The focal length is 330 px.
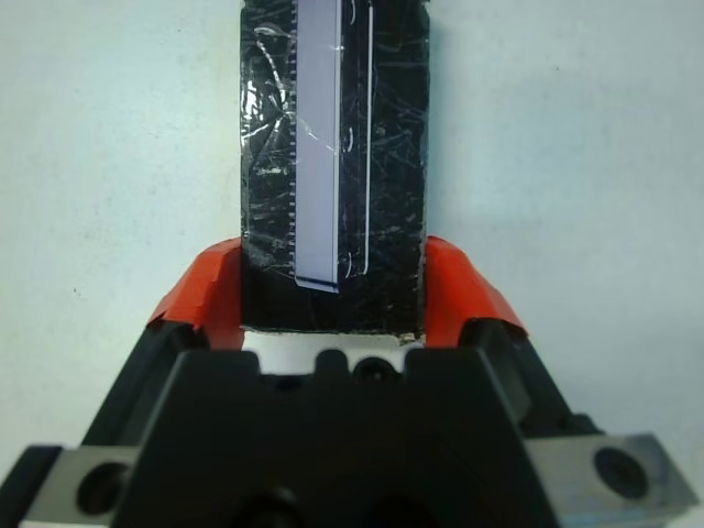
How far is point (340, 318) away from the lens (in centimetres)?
10.3

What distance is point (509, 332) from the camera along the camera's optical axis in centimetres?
7.8

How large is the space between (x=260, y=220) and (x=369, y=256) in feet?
0.118

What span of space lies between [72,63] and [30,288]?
82 mm

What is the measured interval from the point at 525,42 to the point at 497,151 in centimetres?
3.8

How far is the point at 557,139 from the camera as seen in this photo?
11.4cm

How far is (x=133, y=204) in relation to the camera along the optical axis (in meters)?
0.117

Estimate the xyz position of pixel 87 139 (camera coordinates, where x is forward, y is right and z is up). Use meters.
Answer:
(0.115, -0.086, 0.049)

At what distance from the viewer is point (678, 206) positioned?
0.114 meters

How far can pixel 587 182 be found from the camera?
0.115 metres

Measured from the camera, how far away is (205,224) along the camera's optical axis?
0.117 meters

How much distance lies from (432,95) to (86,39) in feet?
0.404

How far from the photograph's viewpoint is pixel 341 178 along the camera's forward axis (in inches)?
3.96

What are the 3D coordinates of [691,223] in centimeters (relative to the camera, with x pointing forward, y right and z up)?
(11.4, 12.8, 1.9)

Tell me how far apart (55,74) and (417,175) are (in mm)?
131

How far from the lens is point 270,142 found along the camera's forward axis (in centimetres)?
10.2

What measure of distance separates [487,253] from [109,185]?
13.6cm

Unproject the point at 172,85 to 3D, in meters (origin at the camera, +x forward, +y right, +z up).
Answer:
(0.114, -0.055, 0.067)
